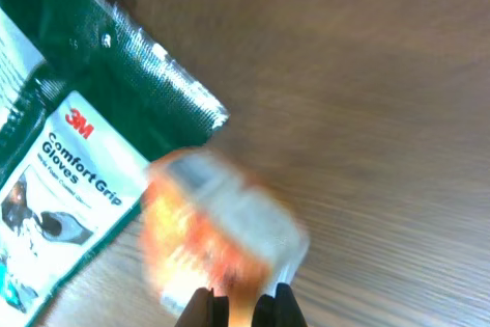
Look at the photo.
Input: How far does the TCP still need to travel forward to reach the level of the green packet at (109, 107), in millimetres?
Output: 93 mm
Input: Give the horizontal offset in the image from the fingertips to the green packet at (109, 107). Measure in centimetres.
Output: left: 5.5 cm
